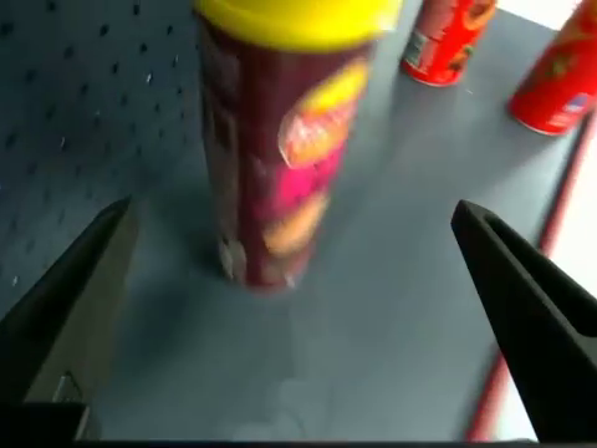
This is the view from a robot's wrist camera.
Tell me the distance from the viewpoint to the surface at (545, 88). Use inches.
approx. 15.6 in

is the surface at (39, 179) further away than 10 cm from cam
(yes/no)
yes

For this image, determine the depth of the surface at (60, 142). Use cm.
approx. 24.1 cm

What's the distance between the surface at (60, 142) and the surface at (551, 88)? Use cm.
approx. 41.1 cm

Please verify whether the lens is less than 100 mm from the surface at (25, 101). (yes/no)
no

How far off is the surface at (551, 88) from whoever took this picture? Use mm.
approx. 391 mm

